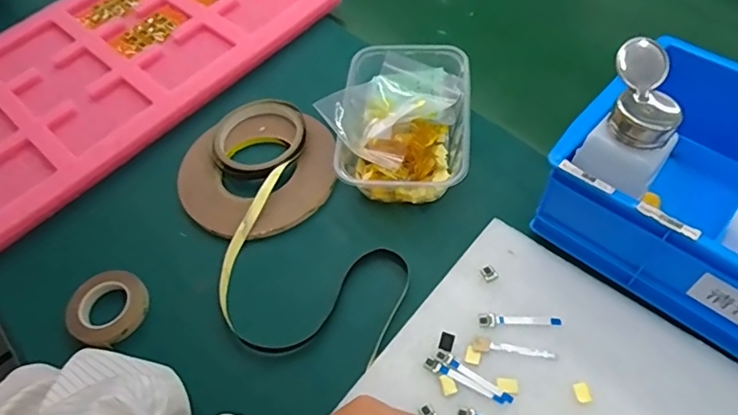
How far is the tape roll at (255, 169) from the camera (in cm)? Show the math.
Endpoints: (213, 140), (304, 140)
Physical size ≈ 9.1 cm
Apparent size = 304 − 213 = 91 px
Focal length ≈ 520 px
Depth = focal length × physical size / apparent size = 520 × 9.1 / 91 = 52.0 cm
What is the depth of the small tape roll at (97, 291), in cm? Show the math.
Endpoints: (65, 308), (148, 308)
Physical size ≈ 6.9 cm
Apparent size = 148 − 65 = 83 px
Depth = focal length × physical size / apparent size = 520 × 6.9 / 83 = 43.2 cm
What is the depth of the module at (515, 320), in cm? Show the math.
Endpoints: (478, 320), (561, 319)
Physical size ≈ 6.2 cm
Apparent size = √((561 − 478)² + (320 − 319)²) = 83 px
Depth = focal length × physical size / apparent size = 520 × 6.2 / 83 = 38.8 cm
